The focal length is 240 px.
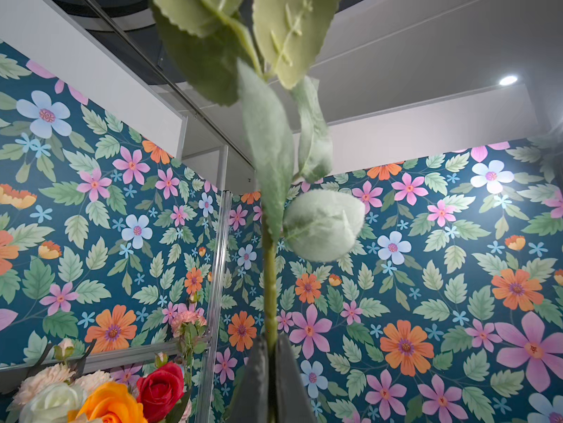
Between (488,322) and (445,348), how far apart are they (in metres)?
0.113

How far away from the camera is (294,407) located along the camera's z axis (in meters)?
0.063

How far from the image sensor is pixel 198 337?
664 millimetres

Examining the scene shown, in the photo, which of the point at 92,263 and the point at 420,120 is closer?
the point at 92,263

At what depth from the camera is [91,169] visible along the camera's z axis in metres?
0.549

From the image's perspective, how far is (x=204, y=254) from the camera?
878mm

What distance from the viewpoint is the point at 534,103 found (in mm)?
760

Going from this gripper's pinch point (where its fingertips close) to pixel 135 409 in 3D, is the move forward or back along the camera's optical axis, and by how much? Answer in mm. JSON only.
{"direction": "forward", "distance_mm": 140}

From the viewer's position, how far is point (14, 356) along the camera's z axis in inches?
16.05

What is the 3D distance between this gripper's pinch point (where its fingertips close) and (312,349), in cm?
70.5

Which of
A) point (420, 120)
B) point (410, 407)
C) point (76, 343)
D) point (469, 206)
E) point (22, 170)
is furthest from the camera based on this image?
point (420, 120)

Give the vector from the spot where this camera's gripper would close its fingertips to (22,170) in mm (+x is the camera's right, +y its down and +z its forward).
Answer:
(-498, -126, 345)

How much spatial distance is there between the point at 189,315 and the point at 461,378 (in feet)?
2.317

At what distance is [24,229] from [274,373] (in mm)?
610

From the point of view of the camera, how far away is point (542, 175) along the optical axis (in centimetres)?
60.8

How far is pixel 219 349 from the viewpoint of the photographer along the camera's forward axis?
82.7cm

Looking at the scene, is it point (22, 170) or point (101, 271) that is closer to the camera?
point (22, 170)

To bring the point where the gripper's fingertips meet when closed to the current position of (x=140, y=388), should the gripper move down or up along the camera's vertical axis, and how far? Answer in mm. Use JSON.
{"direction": "down", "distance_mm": 150}

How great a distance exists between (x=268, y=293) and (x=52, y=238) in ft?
1.992

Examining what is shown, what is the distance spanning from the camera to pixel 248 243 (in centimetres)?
91.4

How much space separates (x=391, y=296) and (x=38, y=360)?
80.9 cm

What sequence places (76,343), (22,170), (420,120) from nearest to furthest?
(22,170) → (76,343) → (420,120)

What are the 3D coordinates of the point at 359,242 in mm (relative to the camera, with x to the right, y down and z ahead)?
(240, 90, 738)

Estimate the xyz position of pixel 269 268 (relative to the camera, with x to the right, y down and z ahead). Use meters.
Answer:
(-0.005, 0.020, 0.088)

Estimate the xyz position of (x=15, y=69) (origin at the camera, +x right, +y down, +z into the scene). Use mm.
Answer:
(-518, -260, 442)

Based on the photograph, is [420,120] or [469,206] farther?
[420,120]

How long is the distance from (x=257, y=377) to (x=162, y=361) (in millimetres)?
627
